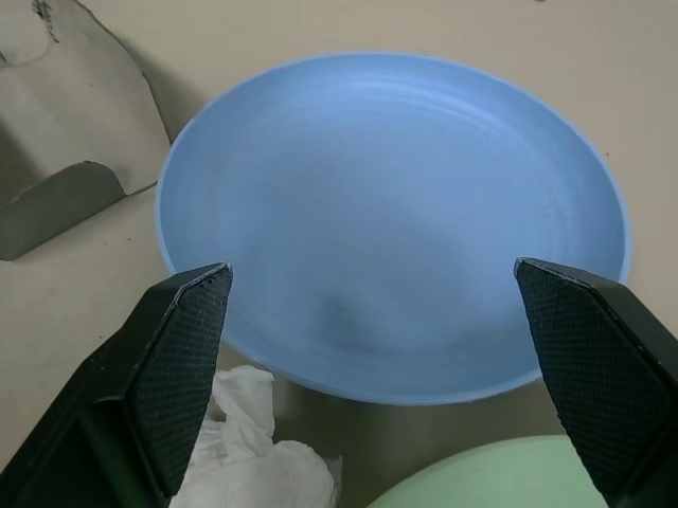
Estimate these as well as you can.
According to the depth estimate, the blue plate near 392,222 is 7.7 inches from the camera.
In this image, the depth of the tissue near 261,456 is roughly 4.5 inches.
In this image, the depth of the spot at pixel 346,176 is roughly 8.4 inches.
